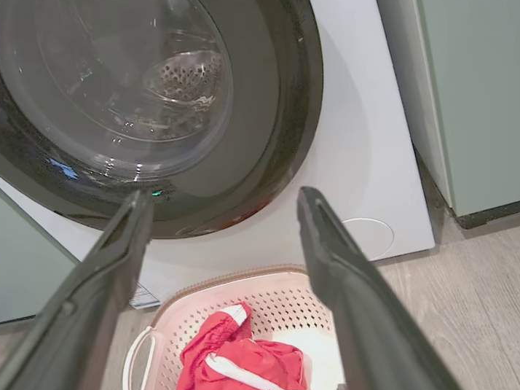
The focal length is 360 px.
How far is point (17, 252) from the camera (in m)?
0.681
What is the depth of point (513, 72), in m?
0.393
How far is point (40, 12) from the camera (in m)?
0.419
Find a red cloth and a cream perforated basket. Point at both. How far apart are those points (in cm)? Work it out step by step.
Red cloth: pixel (272, 359), depth: about 47.5 cm
Cream perforated basket: pixel (291, 318), depth: about 57.0 cm
Difference across the image: about 4.6 cm
Depth difference = 57.0 - 47.5 = 9.5 cm
Straight-line distance = sqrt(difference across the image^2 + depth difference^2) = sqrt(4.6^2 + 9.5^2) = 10.6 cm
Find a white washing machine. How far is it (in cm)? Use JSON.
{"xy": [123, 29], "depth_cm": 42.8}
